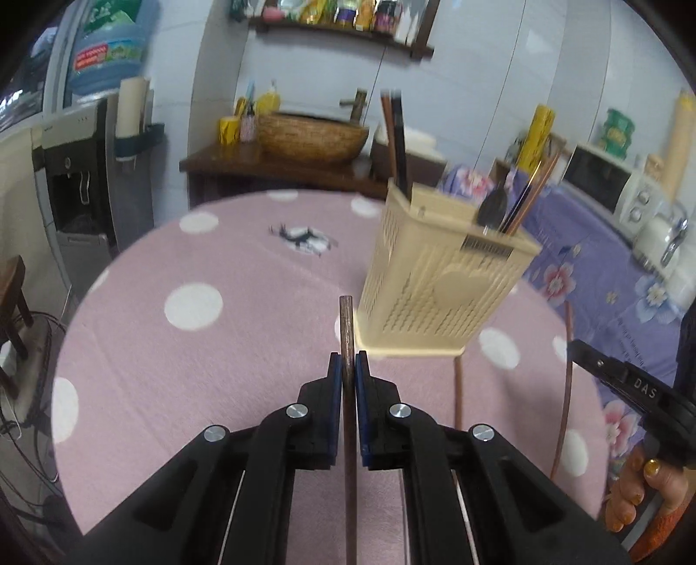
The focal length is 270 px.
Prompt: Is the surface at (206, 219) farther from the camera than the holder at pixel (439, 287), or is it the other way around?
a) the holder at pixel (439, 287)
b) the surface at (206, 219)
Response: b

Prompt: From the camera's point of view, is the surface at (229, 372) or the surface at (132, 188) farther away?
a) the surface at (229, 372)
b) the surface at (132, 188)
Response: b

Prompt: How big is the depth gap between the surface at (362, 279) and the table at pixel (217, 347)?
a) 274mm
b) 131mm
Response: b

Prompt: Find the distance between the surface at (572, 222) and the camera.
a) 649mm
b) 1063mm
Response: a

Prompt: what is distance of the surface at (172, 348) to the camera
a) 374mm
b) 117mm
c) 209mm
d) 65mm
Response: c

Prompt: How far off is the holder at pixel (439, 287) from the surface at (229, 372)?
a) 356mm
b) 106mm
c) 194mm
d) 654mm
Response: c

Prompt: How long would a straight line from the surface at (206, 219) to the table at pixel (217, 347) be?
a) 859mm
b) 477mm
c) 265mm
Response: c

